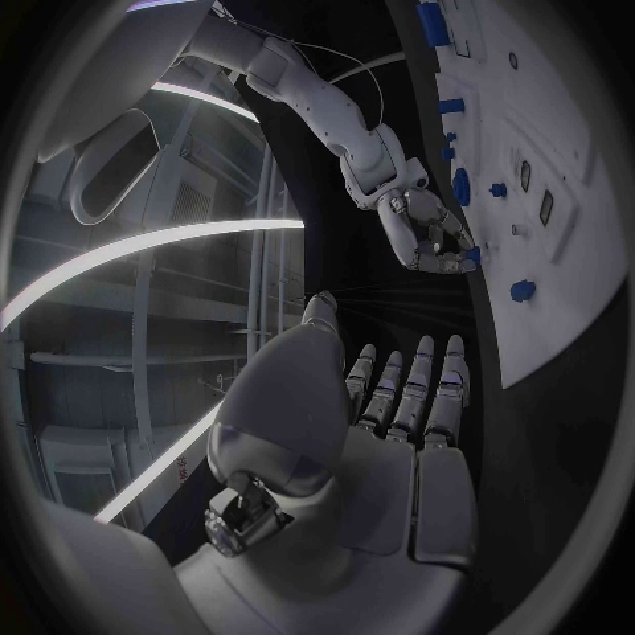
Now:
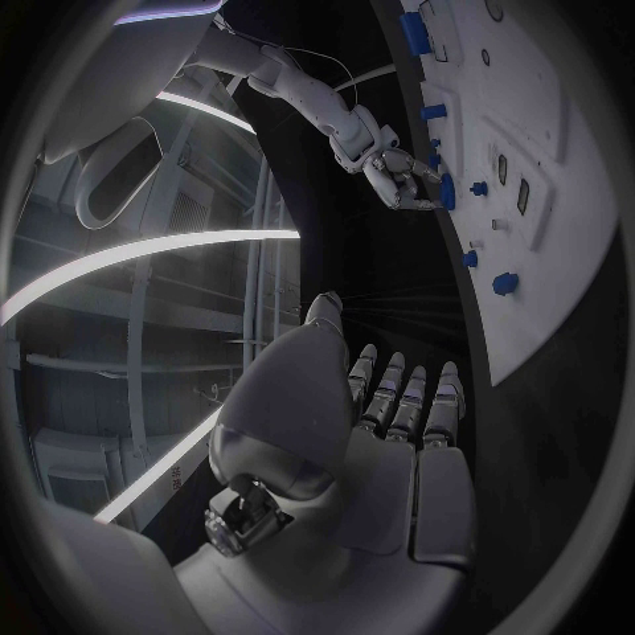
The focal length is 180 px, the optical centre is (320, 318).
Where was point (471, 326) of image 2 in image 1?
[482, 326]
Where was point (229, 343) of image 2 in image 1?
[233, 333]
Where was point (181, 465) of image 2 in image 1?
[187, 456]
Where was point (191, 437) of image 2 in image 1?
[196, 428]
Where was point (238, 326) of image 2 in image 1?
[243, 316]
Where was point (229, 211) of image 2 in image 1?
[232, 200]
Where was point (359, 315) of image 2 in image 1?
[364, 307]
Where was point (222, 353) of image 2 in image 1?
[227, 344]
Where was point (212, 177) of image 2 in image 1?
[214, 167]
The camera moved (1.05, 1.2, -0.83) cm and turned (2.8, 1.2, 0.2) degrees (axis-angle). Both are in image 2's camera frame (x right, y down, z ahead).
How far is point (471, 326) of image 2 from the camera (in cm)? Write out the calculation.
Same point in image 1: (482, 326)
Lens distortion: too large to triangulate
Depth ≈ 25.8 cm
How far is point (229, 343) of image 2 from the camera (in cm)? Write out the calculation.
Same point in image 1: (233, 333)
Lens distortion: too large to triangulate
Depth ≈ 223.8 cm
